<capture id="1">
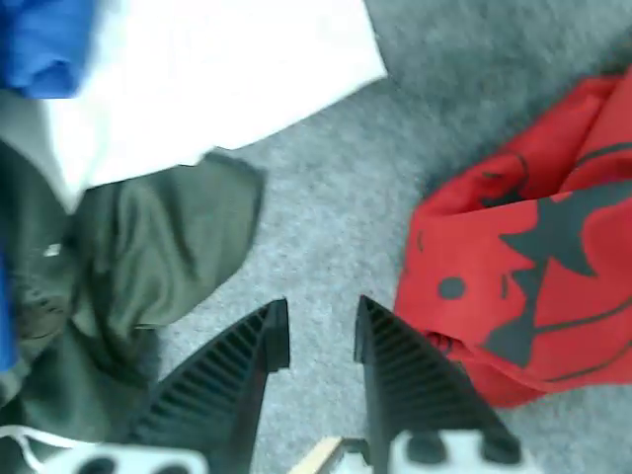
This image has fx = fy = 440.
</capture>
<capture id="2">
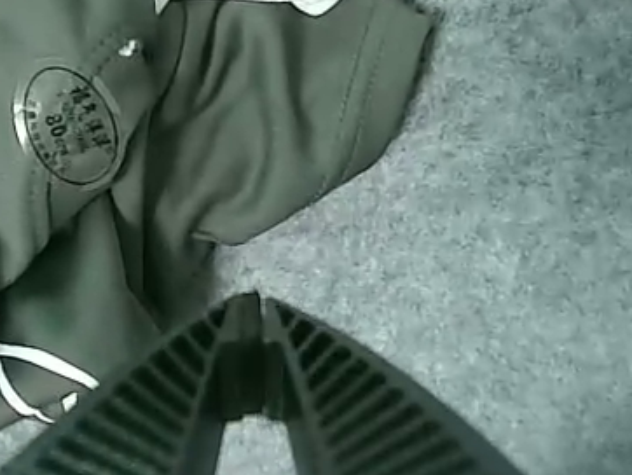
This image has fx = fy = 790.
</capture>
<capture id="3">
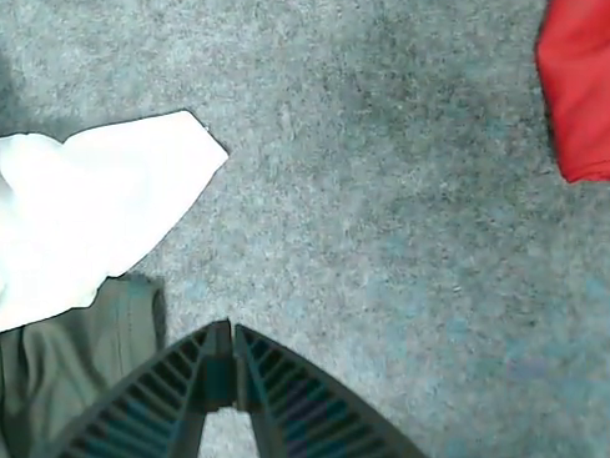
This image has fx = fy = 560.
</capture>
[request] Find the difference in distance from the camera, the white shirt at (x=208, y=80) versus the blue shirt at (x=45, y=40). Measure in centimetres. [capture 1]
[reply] roughly 3.8 cm
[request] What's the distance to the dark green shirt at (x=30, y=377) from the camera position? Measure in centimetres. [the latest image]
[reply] roughly 24.9 cm
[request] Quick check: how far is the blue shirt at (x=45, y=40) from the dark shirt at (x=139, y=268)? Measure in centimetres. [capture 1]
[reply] roughly 10.2 cm
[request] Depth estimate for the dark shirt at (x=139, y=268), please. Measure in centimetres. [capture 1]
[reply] roughly 21.2 cm
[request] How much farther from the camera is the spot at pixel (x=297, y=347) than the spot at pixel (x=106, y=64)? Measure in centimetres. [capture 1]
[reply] roughly 6.4 cm
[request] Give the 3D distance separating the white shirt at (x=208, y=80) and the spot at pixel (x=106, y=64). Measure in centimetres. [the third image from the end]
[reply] roughly 3.9 cm
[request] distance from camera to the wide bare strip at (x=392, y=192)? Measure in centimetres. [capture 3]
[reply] roughly 26.3 cm
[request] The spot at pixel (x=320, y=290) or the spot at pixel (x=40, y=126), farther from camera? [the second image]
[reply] the spot at pixel (x=320, y=290)
